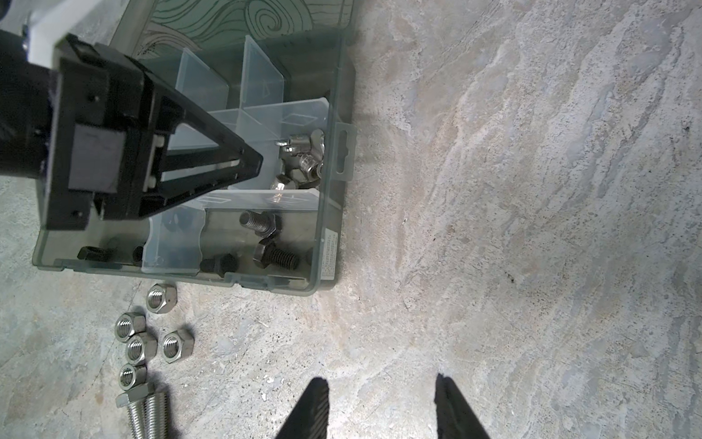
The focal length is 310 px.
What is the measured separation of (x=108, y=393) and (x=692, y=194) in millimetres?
507

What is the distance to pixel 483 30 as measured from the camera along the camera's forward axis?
0.25m

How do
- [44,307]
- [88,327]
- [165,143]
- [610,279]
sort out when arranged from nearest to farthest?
1. [165,143]
2. [610,279]
3. [88,327]
4. [44,307]

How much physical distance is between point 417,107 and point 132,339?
0.33m

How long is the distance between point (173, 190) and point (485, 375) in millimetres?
223

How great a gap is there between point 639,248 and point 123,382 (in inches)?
16.99

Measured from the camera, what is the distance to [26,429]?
34.8 centimetres

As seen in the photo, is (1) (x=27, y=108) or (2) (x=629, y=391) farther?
(2) (x=629, y=391)

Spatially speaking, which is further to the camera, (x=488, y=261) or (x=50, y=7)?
(x=488, y=261)

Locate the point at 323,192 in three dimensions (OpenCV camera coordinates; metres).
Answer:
(-0.018, -0.018, 0.223)

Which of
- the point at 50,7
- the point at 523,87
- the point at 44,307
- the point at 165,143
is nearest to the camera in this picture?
the point at 50,7

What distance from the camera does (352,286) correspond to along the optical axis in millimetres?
251

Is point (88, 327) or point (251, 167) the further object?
point (88, 327)

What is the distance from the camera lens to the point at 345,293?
0.25 m

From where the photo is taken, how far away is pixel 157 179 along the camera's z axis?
167mm

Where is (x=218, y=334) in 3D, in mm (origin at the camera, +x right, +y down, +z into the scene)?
(-118, 97, 289)

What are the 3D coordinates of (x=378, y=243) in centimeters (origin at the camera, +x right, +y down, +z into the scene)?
(2.4, 1.8, 25.0)

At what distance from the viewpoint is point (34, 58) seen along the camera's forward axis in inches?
5.08

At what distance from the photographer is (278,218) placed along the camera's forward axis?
0.29 metres

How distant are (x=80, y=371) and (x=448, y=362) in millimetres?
369

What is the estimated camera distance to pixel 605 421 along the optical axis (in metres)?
0.17

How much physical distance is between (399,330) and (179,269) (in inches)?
7.72

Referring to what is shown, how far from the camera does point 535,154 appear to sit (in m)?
0.22
